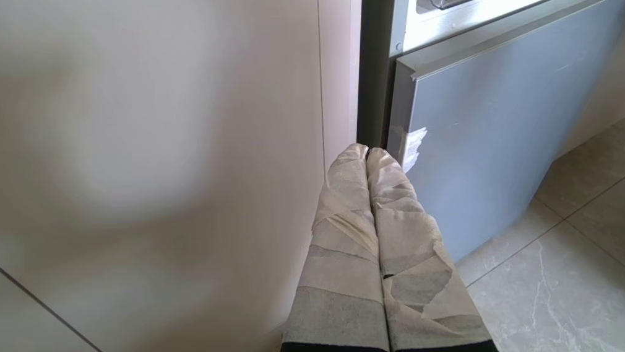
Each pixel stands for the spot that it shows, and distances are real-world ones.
Q: So how far is the point at column 397, row 99 from the point at column 483, row 80? Use a full sentence.
A: The vector from the point at column 397, row 99 to the point at column 483, row 80 has a length of 15.0 cm.
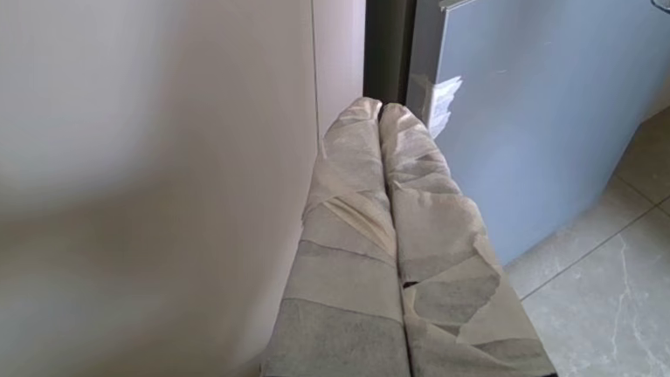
Q: So how far is the point at column 586, row 24 from the point at column 171, row 130? Use a full sentence.
A: The vector from the point at column 586, row 24 to the point at column 171, row 130 has a length of 52.0 cm.
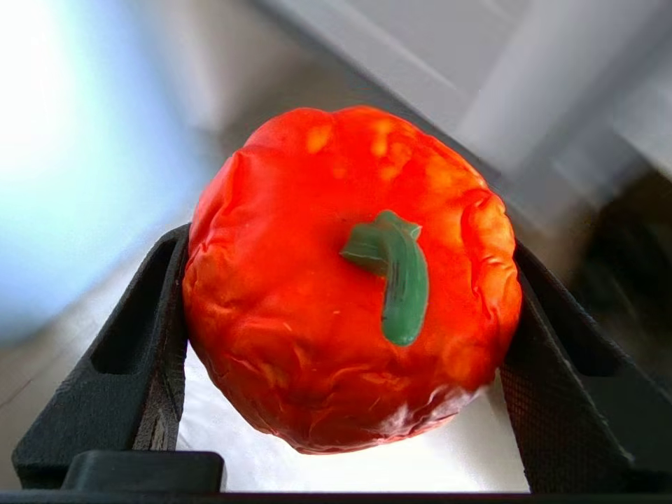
Q: So how far is the point at column 30, row 169 from the point at column 331, row 102? Use a full sentence.
A: The vector from the point at column 30, row 169 to the point at column 331, row 102 has a length of 71.4 cm.
